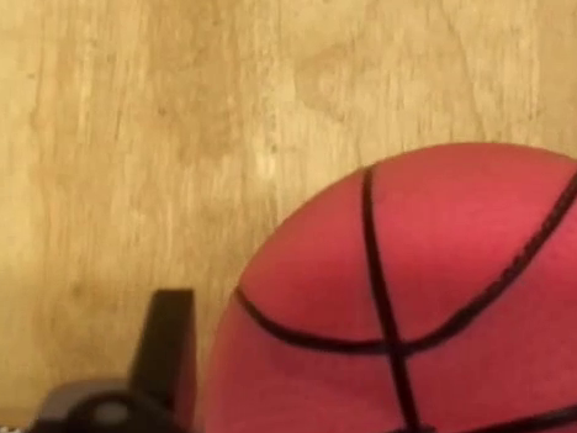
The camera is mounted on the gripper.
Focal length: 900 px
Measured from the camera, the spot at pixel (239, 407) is 17 centimetres away.
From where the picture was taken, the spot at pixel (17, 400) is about 27 centimetres away.
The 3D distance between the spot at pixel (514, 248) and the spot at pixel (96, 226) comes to 14 centimetres.
